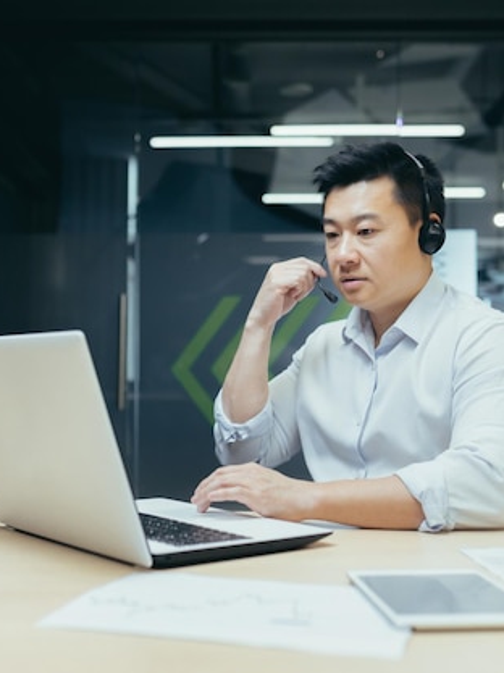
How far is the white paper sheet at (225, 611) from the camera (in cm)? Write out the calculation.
Endpoints: (54, 611), (409, 637)
Actual span ~ 35.1 cm
Apparent span = sqrt((409 - 54)**2 + (637 - 611)**2) = 356 px
Focal length ~ 940 px
Distance = focal length * actual span / apparent span = 940 * 35.1 / 356 = 92.7 cm
